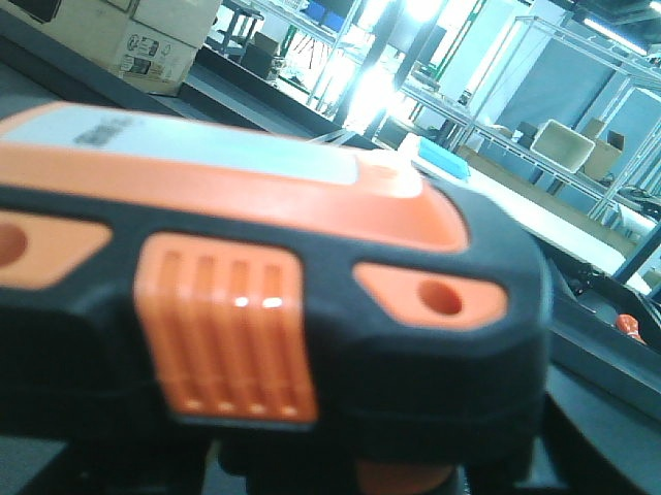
Operator: the depth at point x=234, y=232?
Robot: 6.4 centimeters
Operator: dist point x=598, y=292 to point x=234, y=232?
Robot: 193.4 centimeters
Operator: How far back from the lens is point x=598, y=292?
Robot: 174.9 centimeters
Operator: camera to point x=181, y=457 distance pls
Robot: 8.7 centimeters
Operator: What's nearer the camera in this picture, point x=197, y=470 or point x=353, y=284?
Robot: Point x=353, y=284
